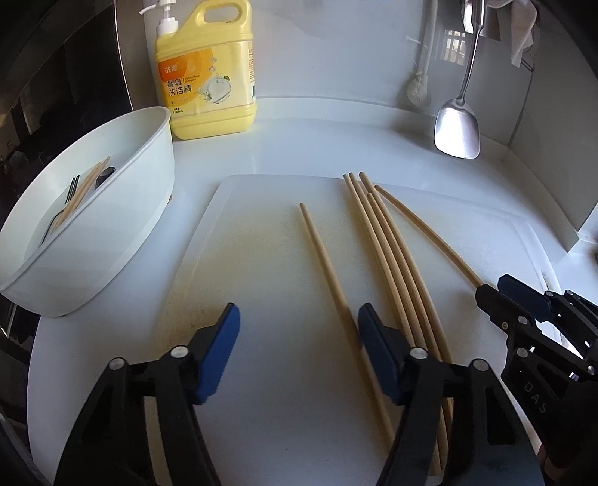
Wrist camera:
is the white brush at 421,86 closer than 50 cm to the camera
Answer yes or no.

Yes.

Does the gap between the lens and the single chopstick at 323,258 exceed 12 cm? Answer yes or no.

Yes.

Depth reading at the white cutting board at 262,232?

16.6 cm.

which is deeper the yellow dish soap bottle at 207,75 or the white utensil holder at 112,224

The yellow dish soap bottle.

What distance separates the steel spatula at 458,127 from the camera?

25.3 cm.

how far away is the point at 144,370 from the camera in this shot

6.4 cm.

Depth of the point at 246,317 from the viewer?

12.6 cm.

